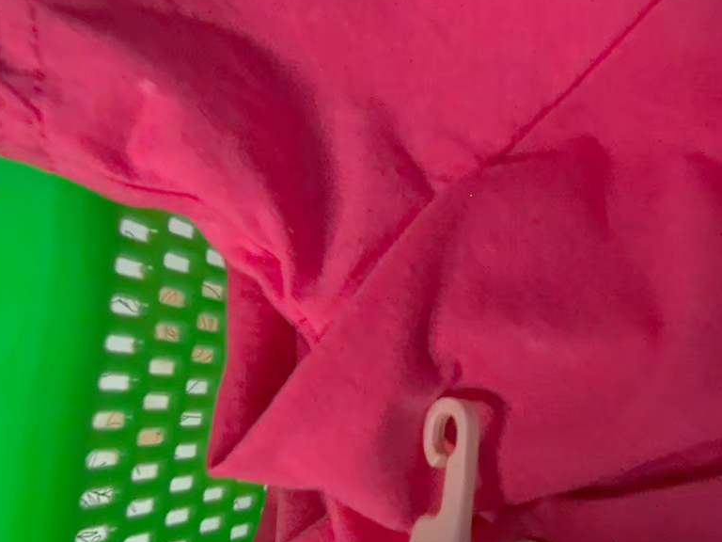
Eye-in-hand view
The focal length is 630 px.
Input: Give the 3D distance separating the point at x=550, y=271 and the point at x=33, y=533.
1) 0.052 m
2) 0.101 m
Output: 2) 0.101 m
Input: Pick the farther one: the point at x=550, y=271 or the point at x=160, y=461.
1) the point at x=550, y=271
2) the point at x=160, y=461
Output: 2) the point at x=160, y=461
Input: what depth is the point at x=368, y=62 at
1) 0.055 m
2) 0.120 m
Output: 2) 0.120 m
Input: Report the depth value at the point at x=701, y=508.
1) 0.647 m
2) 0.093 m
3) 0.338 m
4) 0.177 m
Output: 2) 0.093 m
